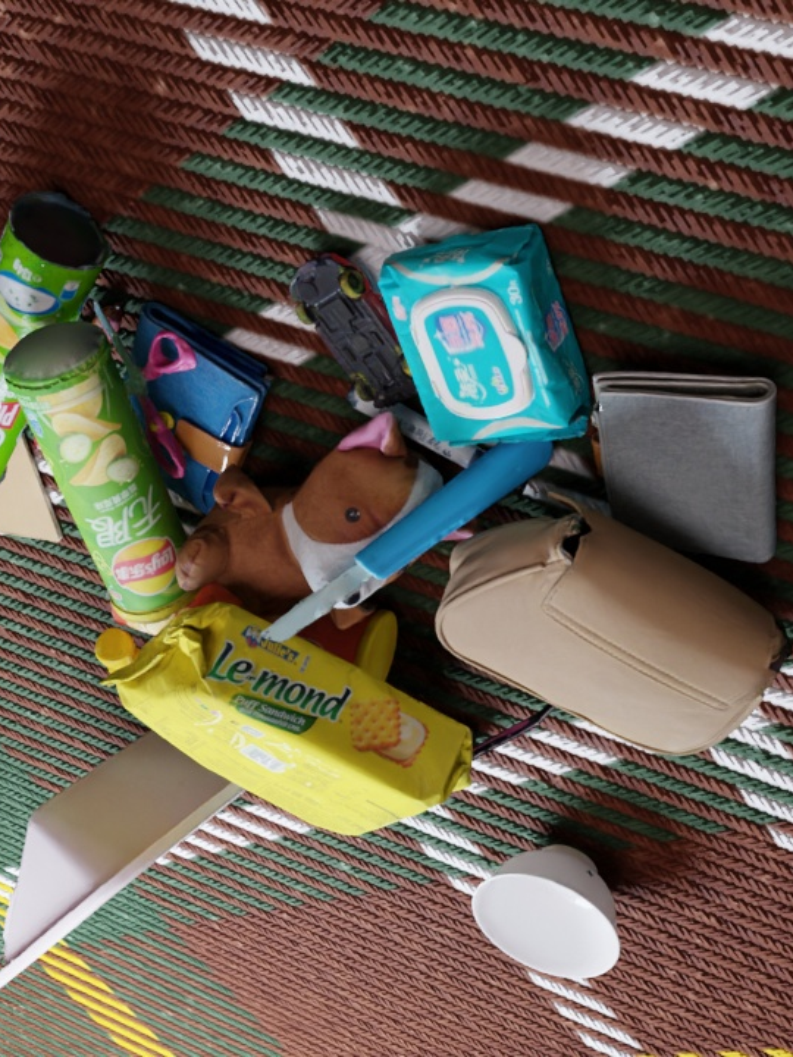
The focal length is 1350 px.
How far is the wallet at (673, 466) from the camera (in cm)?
78.7
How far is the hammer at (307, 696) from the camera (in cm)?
106.2
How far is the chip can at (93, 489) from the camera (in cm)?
91.8
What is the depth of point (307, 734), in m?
0.92
